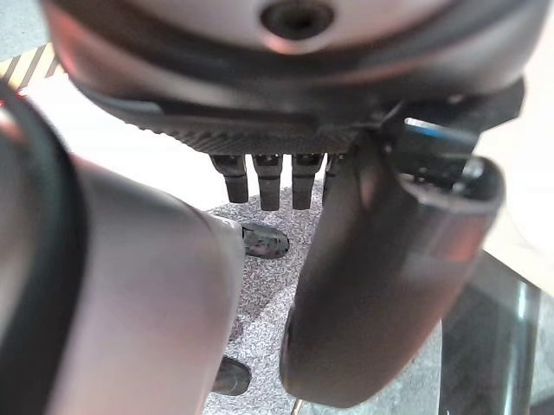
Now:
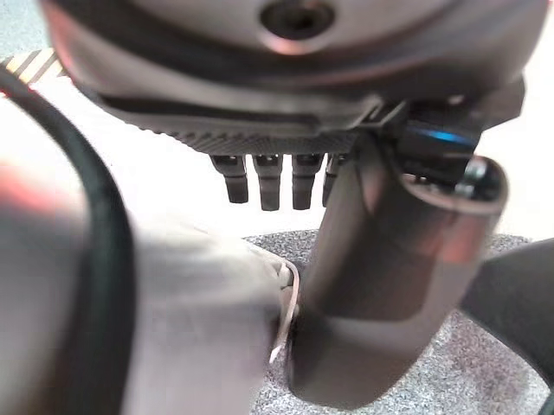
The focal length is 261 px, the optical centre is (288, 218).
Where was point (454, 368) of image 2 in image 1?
hidden
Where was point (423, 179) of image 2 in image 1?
on the gripper
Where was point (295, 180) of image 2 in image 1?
on the gripper
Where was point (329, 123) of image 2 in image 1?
on the gripper
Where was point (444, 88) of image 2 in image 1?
on the gripper
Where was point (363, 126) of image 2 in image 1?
on the gripper
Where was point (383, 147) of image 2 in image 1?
on the gripper
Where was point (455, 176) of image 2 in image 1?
on the gripper
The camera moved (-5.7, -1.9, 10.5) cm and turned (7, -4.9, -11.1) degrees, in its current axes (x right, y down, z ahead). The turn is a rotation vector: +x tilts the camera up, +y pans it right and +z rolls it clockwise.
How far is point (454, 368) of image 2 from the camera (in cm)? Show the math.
In image 1: hidden, so can't triangulate
Depth by eye: about 46.7 cm
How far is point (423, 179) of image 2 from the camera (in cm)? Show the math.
In image 1: it moves with the camera, so can't triangulate
Depth by eye: about 6.3 cm
